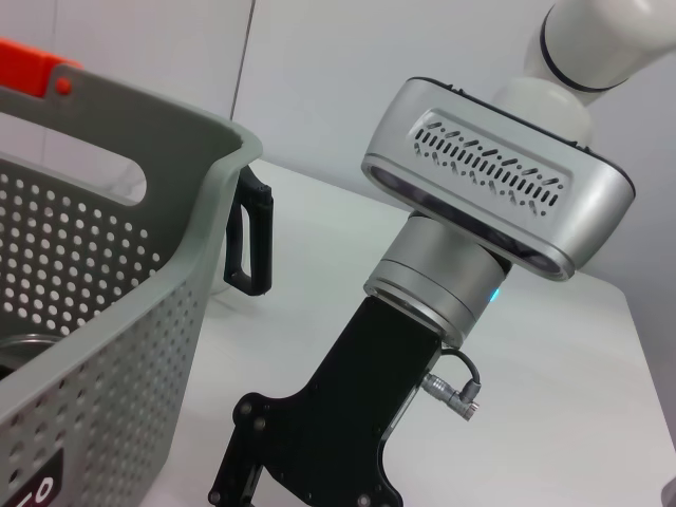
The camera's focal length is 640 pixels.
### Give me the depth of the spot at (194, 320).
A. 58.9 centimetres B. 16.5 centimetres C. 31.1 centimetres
C

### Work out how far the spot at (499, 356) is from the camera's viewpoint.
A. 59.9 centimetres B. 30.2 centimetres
A

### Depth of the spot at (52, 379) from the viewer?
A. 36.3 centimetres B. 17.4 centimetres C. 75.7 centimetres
B

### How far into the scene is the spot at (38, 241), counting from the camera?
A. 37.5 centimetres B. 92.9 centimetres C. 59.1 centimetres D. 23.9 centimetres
A

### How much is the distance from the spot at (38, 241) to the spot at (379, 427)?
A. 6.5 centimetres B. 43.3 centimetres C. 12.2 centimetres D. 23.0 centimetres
D

